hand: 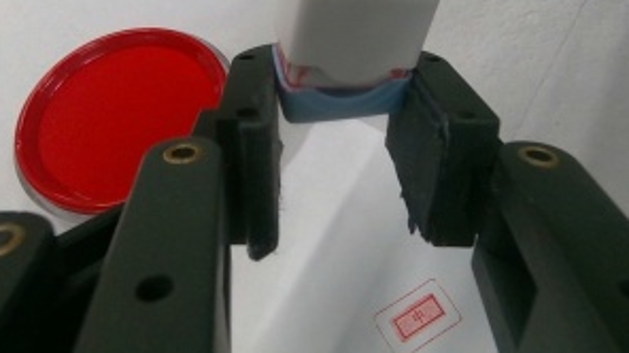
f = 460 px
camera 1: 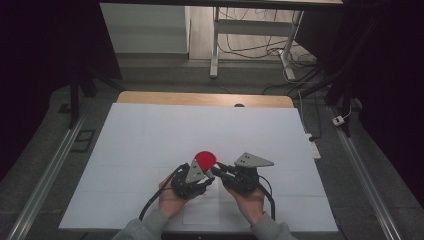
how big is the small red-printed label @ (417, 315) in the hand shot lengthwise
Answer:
around 0.9 inches
